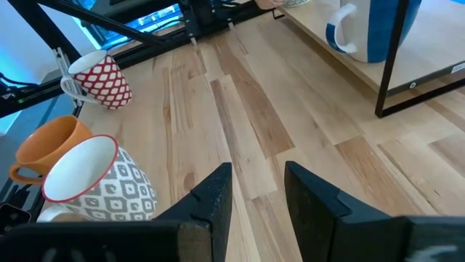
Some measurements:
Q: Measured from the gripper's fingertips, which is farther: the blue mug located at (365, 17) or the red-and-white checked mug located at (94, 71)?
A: The red-and-white checked mug.
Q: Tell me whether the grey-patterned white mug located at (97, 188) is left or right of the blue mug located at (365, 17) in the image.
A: Left.
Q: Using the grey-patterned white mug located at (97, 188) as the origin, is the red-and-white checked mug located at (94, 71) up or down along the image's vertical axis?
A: Up.
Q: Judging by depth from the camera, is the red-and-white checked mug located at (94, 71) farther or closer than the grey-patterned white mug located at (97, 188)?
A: Farther.
